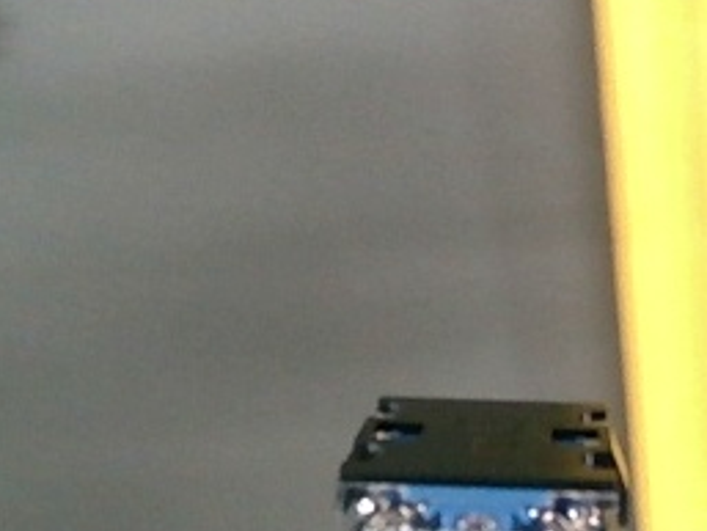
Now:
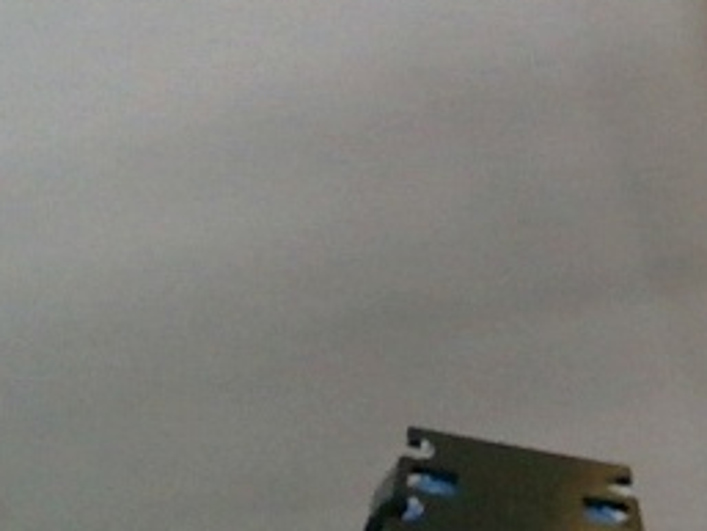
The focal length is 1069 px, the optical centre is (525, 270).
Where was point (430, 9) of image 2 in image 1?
out of view
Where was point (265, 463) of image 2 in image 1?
[87, 323]
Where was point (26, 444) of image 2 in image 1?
out of view
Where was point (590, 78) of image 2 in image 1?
out of view
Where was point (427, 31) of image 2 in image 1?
out of view
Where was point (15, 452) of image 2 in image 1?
out of view
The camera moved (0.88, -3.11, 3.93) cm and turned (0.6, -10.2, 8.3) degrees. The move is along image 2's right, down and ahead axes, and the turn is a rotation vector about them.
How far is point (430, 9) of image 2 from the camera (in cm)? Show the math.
In image 1: out of view, so can't triangulate
Depth ≈ 33.8 cm
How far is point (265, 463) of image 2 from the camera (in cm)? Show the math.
In image 1: (87, 323)
Lens distortion: small
Corrected for the turn = (87, 323) rotated by (-0.6, 10.2, -8.3) degrees = (307, 377)
Shift in y = 377 − 463 = -86 px
Pixels from centre = 377 − 270 = 107 px
Depth = (focal length × move down − pixels from centre × move ahead) ÷ shift = (1069 × (-3.11) − 107 × 3.93) ÷ (-86) = (-3324.59 − 420.51) ÷ (-86) = -3745.1 ÷ (-86) = 43.5 cm
